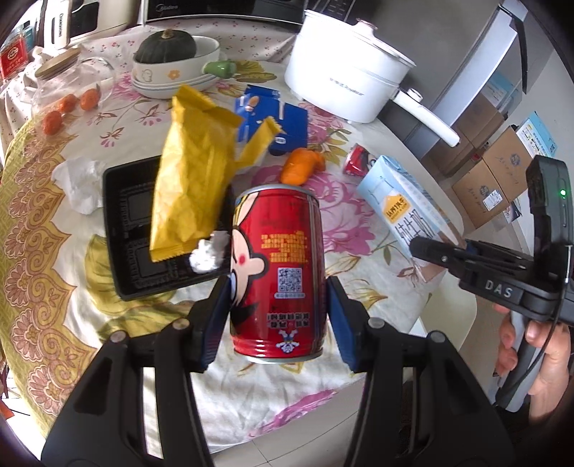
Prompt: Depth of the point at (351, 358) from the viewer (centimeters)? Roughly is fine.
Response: About 7 centimeters.

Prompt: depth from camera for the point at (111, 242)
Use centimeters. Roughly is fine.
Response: Roughly 14 centimeters from the viewpoint.

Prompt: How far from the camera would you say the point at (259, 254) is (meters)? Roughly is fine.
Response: I'd say 0.10 meters.

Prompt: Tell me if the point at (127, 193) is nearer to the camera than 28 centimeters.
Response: Yes.

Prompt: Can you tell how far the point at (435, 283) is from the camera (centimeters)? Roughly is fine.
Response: Approximately 24 centimeters.

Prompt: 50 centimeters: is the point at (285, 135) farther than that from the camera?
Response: No.

